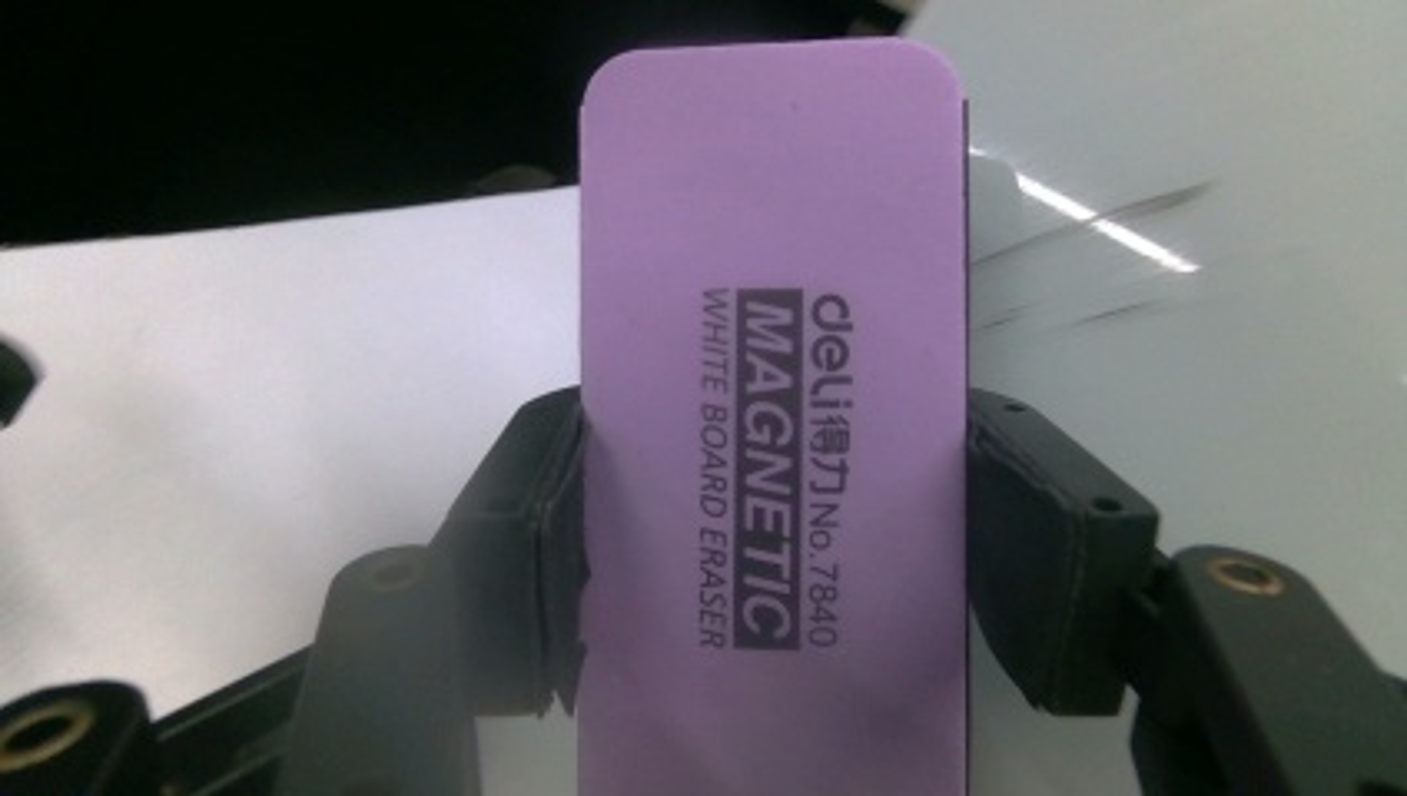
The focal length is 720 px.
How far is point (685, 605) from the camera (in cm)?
8.9
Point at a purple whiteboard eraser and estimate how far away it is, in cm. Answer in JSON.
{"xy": [774, 250], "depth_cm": 8.8}
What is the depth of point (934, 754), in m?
0.086
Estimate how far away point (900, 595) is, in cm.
8.6
